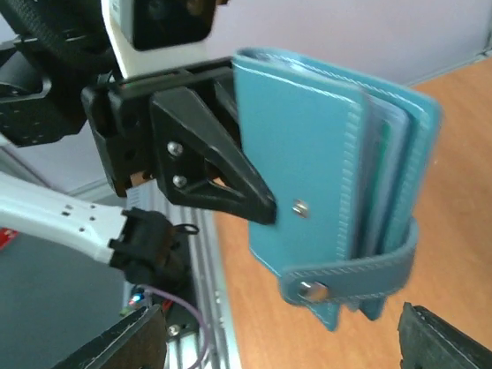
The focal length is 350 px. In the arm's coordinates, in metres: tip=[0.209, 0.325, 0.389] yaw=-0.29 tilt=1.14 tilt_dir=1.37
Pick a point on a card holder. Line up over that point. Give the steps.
Card holder: at (309, 117)
Going straight down, the gripper lands: below the image
Gap right in the image ≈ 0.014 m
Gap up in the image ≈ 0.055 m
Image right, in the arm's axes = (cos(yaw), sin(yaw)) = (cos(-0.29), sin(-0.29)) = (0.958, -0.286)
Image up, in the arm's axes = (-sin(yaw), cos(yaw)) = (0.286, 0.958)
Move = gap right × image right + gap up × image up = 0.014 × (0.958, -0.286) + 0.055 × (0.286, 0.958) = (0.029, 0.049) m
New position = tip + move = (0.209, 0.325) + (0.029, 0.049) = (0.238, 0.374) m
Length of the move = √(0.029² + 0.049²) = 0.057 m
Lined up already (within 0.02 m)? 0.057 ≥ 0.02, so no
